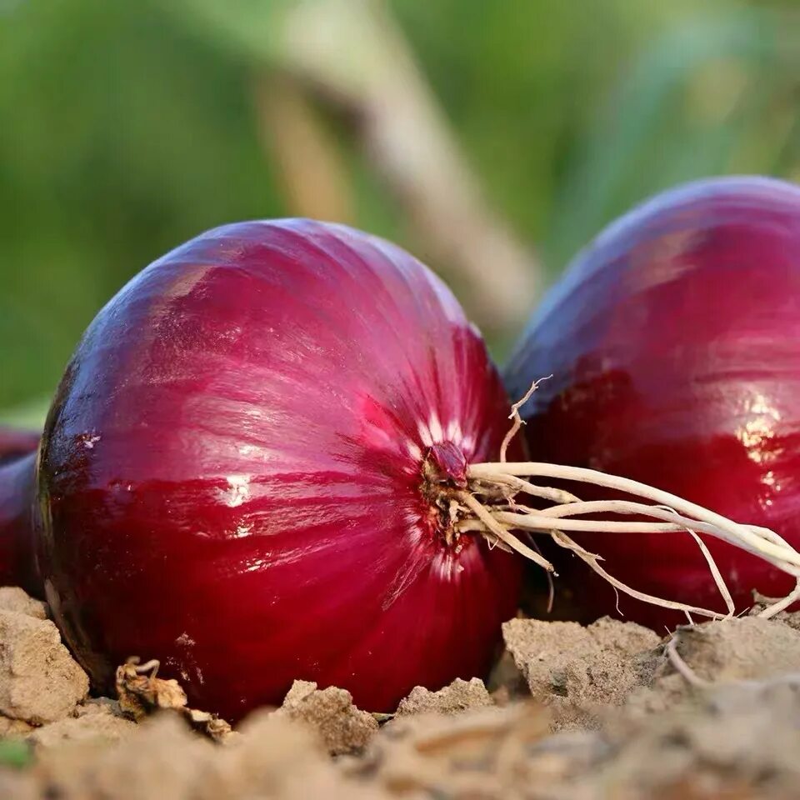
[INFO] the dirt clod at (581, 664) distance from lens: 244 millimeters
